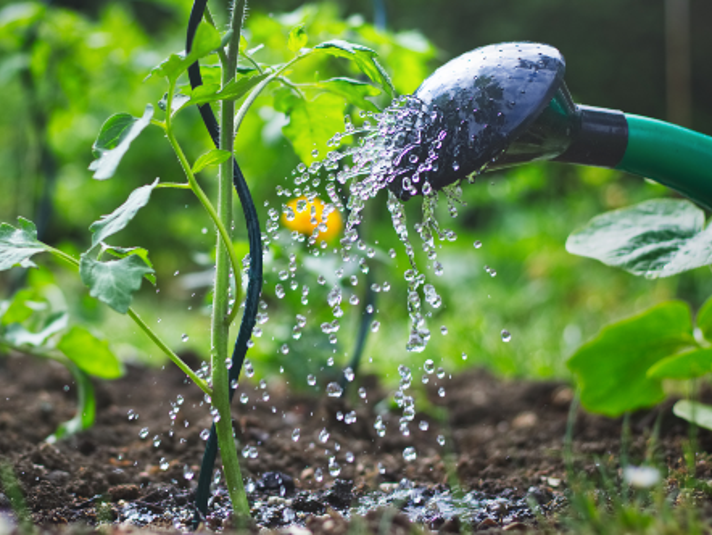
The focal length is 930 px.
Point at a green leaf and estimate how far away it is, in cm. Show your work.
Pixel: (630, 358)
Endpoints: (582, 402), (687, 306)
Size in pixels = sqrt((687 - 582)^2 + (402 - 306)^2) = 142 px
True size: about 7.7 cm
Depth = focal length * true size / size in pixels = 930 * 7.7 / 142 = 50.4 cm
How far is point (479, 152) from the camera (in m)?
0.426
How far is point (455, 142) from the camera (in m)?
0.431
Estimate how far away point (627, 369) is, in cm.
51.1
